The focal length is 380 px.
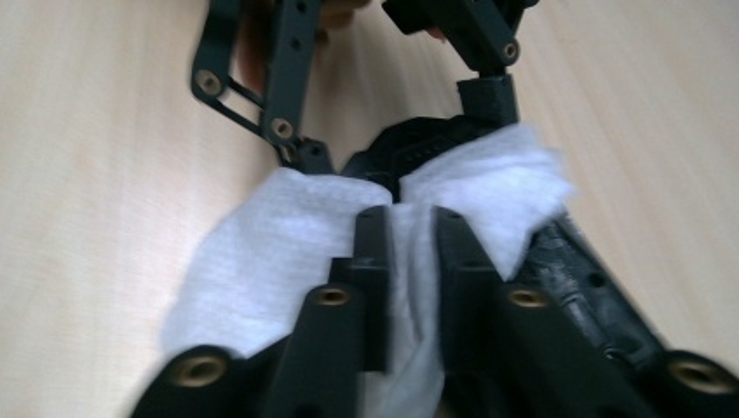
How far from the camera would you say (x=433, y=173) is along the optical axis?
104 millimetres

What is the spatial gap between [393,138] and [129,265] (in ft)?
0.33

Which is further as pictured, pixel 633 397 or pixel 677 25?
pixel 677 25

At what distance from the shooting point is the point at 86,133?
5.65 inches

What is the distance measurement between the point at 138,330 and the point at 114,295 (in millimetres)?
14

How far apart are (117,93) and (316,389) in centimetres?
16.2

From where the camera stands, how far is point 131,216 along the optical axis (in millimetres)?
133

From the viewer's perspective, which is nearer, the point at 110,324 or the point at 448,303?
the point at 448,303

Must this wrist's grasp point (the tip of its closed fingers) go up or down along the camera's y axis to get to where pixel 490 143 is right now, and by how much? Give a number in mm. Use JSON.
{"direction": "up", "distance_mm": 25}

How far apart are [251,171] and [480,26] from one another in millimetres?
99

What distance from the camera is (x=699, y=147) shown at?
0.738ft

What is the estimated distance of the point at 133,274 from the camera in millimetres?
124

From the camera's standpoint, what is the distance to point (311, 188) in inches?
3.80

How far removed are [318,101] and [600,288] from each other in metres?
0.14

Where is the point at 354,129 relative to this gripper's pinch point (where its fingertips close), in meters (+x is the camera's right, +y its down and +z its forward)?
(-0.015, -0.043, 0.061)

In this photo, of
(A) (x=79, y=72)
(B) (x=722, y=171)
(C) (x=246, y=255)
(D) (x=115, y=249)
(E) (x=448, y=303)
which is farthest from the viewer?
(B) (x=722, y=171)

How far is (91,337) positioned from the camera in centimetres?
11.3

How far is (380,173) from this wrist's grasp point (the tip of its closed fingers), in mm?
26

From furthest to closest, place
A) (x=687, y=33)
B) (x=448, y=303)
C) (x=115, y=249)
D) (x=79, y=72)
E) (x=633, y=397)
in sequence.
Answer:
(x=687, y=33)
(x=79, y=72)
(x=115, y=249)
(x=448, y=303)
(x=633, y=397)

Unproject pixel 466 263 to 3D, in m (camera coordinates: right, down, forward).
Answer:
(0.018, 0.010, 0.069)

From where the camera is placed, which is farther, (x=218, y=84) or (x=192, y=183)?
(x=192, y=183)

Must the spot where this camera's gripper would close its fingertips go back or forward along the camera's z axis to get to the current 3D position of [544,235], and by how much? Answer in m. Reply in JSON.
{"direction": "back", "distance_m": 0.019}

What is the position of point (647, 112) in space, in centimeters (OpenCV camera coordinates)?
(17.1, -5.9, 23.0)

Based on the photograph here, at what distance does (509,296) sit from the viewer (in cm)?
6.4

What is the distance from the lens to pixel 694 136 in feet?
0.75

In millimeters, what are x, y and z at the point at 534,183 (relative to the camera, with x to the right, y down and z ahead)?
(41, -6, 93)

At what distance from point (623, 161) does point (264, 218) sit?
0.650 ft
